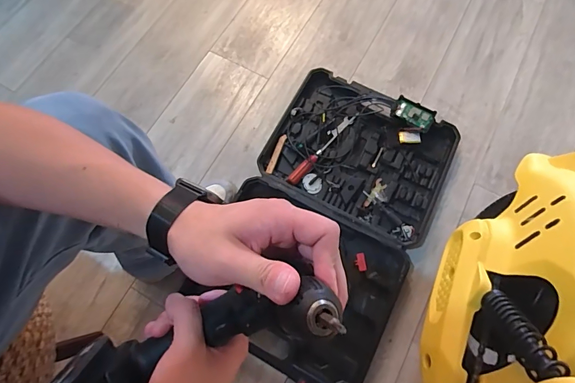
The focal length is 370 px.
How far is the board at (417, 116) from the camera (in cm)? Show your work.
Opposite edges: (395, 106), (432, 124)
Physical size ≈ 10.3 cm
Size in pixels = √((432 − 395)² + (124 − 106)²) = 41 px
Distance from the camera = focal length × physical size ÷ size in pixels = 370 × 10.3 ÷ 41 = 93.0 cm
